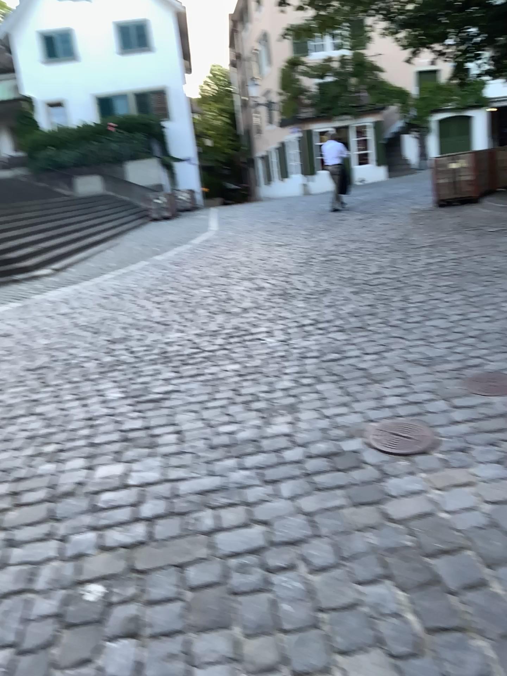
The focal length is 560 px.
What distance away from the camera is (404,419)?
2.73m

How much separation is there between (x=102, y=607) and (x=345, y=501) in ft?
3.07

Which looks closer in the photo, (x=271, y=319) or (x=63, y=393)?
(x=63, y=393)

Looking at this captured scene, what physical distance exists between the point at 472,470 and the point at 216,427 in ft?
4.13

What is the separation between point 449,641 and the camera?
4.91ft

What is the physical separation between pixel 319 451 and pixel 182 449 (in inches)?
26.4

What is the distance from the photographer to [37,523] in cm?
225

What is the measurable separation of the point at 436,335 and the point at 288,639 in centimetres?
269

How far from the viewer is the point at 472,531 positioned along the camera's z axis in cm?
192

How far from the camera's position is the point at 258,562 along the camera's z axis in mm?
1877

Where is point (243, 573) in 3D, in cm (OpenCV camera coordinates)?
(-3, 79, 184)

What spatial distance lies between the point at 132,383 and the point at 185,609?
217 centimetres

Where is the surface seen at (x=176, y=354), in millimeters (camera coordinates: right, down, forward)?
(-566, 175, 4219)

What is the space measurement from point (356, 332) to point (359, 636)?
277cm

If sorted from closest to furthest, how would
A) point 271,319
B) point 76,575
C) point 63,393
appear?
point 76,575 → point 63,393 → point 271,319

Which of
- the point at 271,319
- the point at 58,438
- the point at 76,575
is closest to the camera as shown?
the point at 76,575

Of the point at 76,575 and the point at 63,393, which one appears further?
the point at 63,393

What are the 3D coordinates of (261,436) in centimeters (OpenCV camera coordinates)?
(4, 52, 277)

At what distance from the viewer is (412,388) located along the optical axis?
3078 mm

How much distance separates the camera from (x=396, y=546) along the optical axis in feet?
6.12

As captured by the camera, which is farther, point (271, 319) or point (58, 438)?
point (271, 319)

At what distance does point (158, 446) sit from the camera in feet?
9.15

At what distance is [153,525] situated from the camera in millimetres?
2141
